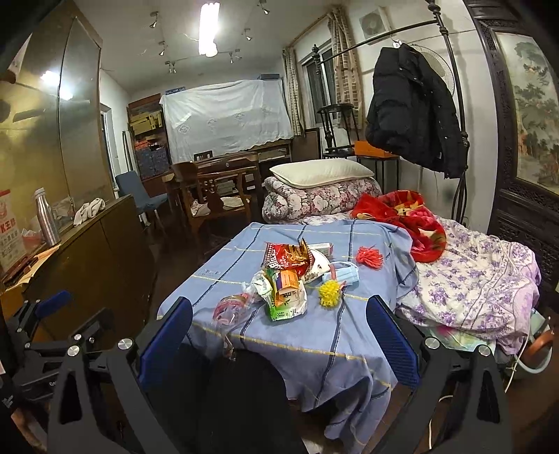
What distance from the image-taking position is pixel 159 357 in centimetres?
7.0

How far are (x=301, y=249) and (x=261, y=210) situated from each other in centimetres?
165.7

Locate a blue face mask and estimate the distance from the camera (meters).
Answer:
(346,274), 0.412 meters

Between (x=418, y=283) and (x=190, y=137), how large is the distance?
3270mm

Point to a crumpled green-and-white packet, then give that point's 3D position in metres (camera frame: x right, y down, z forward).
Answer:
[287, 307], at (0.010, 0.127, 0.379)

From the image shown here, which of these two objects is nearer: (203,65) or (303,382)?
(303,382)

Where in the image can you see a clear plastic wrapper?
(229, 308)

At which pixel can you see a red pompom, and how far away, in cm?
(370, 257), 47.0 cm

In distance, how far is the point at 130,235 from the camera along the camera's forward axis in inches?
42.57

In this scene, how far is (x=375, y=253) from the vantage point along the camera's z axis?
18.39 inches

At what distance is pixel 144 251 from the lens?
129.0 centimetres

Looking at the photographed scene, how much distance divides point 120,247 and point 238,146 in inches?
103.40

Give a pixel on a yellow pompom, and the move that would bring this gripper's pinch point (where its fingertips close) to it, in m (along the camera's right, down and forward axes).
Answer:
(329, 293), offset (0.084, 0.063, 0.243)

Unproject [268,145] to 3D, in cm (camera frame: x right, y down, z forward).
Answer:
(-20.3, -147.7, 320.8)

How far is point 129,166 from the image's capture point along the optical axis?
240.3cm

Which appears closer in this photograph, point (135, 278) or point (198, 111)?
point (135, 278)

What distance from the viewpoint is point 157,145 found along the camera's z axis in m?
2.788

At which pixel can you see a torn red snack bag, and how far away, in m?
[287,260], 0.409 m

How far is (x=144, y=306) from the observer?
3.348 ft

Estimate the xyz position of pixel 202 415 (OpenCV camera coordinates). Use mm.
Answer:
(-124, 279, 234)

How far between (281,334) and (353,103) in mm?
2146

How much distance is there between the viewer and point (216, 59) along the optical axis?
2285mm

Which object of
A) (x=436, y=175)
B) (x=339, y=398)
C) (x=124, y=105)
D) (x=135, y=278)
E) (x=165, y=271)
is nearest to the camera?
(x=339, y=398)
